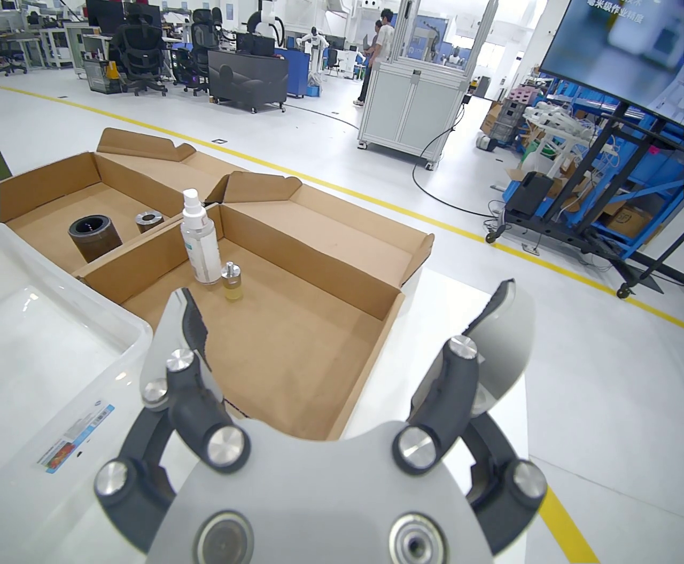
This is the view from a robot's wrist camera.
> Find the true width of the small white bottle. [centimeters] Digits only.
4.0
